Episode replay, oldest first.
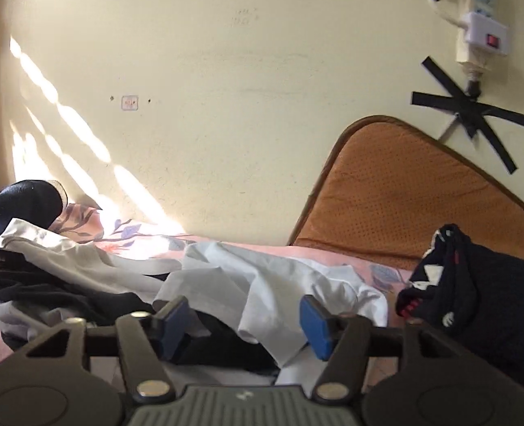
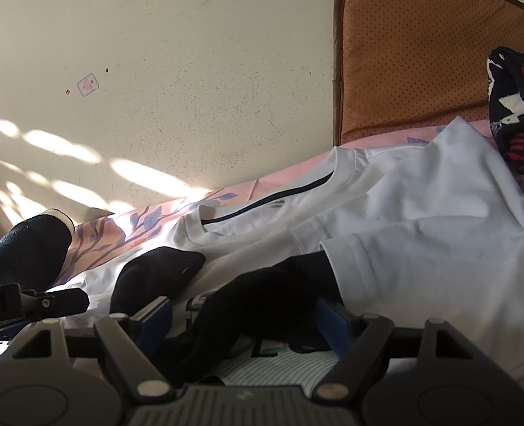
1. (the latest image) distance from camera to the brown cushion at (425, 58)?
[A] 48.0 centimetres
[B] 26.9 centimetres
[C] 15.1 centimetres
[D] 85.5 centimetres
[B]
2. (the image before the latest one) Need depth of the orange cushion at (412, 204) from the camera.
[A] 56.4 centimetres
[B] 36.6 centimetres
[B]
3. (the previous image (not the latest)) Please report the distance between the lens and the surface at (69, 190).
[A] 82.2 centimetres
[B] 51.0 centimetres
[B]
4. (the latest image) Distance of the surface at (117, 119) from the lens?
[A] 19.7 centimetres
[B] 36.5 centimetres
[B]
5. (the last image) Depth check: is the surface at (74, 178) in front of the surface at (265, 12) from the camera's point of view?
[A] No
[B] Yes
[A]
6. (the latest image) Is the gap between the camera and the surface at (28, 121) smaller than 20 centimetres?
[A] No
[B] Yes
[A]
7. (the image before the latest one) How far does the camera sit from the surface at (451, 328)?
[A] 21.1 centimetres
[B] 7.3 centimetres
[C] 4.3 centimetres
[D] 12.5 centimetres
[A]
